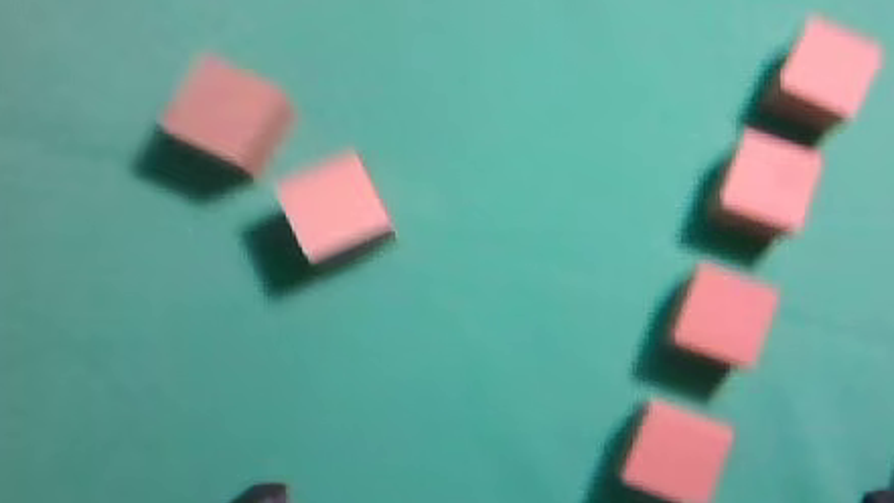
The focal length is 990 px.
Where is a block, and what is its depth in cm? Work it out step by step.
Pixel: (728, 307)
Edges: (682, 300), (767, 332)
Apparent size = sqrt((767 - 682)**2 + (332 - 300)**2) = 91 px
True size ~ 3.2 cm
Distance = focal length * true size / apparent size = 990 * 3.2 / 91 = 34.8 cm
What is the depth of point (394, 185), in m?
0.374
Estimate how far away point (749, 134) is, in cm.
35.8
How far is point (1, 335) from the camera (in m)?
0.352
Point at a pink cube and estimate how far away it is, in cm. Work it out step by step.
Pixel: (674, 463)
Edges: (635, 439), (721, 472)
Apparent size = sqrt((721 - 635)**2 + (472 - 439)**2) = 92 px
True size ~ 3.1 cm
Distance = focal length * true size / apparent size = 990 * 3.1 / 92 = 33.4 cm
